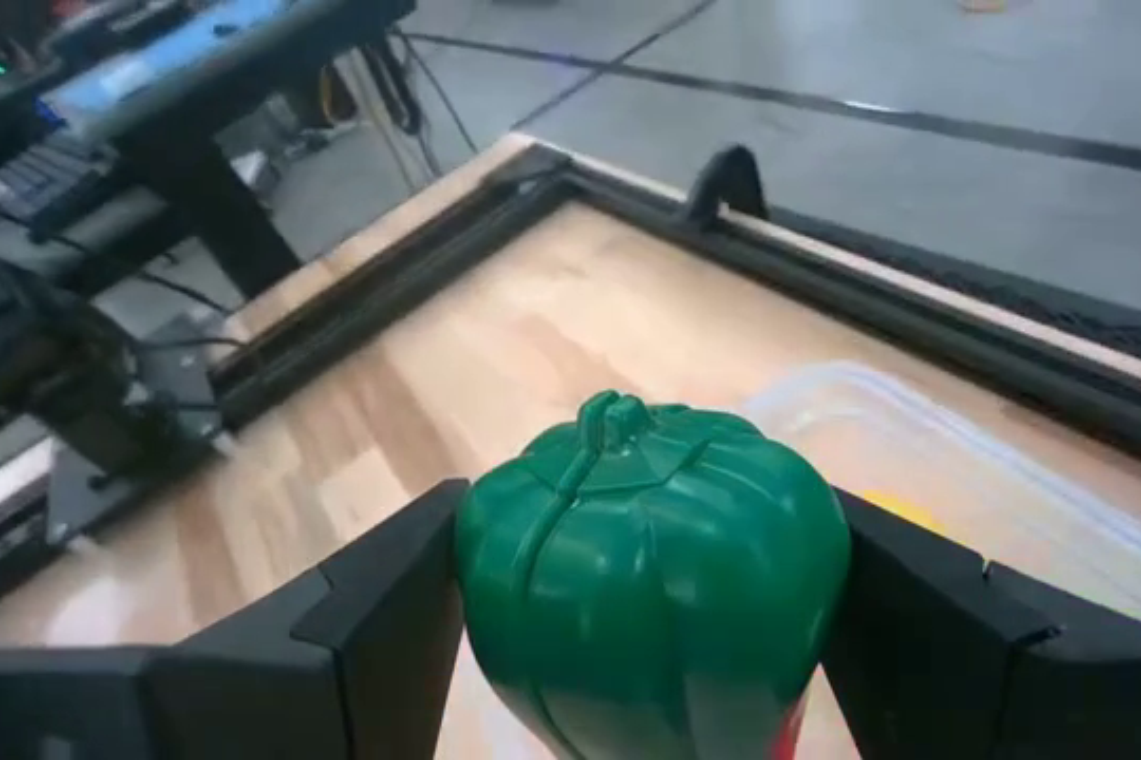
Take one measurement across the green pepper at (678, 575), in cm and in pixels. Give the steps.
Real span ≈ 4.4 cm
Opposite edges: (459, 575), (844, 575)
Span in pixels = 844 - 459 = 385 px
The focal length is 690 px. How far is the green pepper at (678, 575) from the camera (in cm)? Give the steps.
Distance from the camera = focal length × real span / span in pixels = 690 × 4.4 / 385 = 7.9 cm
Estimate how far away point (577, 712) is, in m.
0.074
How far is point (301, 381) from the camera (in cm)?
49.2
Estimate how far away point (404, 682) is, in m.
0.076
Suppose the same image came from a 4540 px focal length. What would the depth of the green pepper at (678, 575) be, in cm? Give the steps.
Distance from the camera = focal length × real span / span in pixels = 4540 × 4.4 / 385 = 51.9 cm
